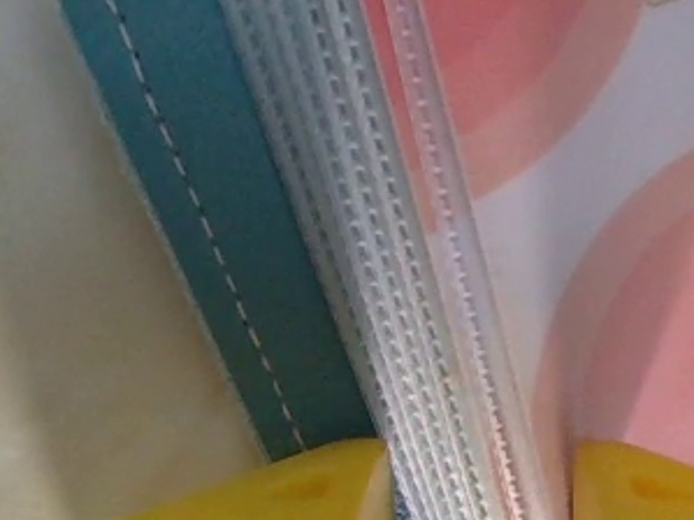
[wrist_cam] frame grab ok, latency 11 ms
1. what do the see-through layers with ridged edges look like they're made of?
they look like they're made of clear, flexible plastic.
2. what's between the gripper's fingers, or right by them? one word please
sleeves
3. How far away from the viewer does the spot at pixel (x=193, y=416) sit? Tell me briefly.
Estimated at 93 mm.
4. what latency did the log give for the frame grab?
11 ms
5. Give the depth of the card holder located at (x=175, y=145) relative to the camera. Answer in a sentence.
It's roughly 85 mm from the lens.
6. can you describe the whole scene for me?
it's a close-up of a stack of clear layers with ridged edges, next to a teal strip with a line of pale stitching. a white surface with rounded pink shapes is on the right, and a plain beige area is on the left. two yellow gripper fingertips show at the bottom.
